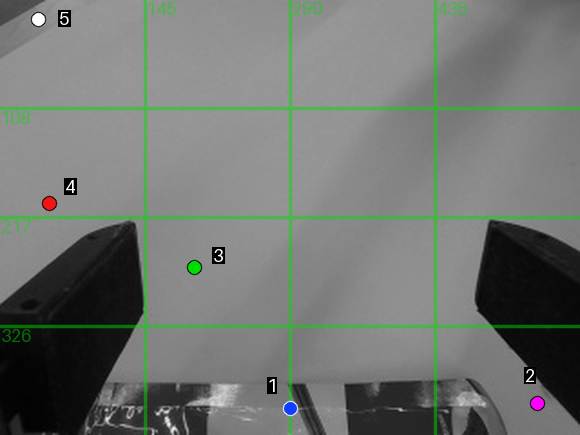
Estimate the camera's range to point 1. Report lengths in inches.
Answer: 6.4 inches.
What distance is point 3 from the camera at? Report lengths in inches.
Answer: 8.2 inches.
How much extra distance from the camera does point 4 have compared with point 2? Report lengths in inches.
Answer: 2.4 inches.
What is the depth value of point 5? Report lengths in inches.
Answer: 14.8 inches.
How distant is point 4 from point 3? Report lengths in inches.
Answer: 4.2 inches.
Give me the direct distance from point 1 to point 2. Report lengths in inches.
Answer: 4.1 inches.
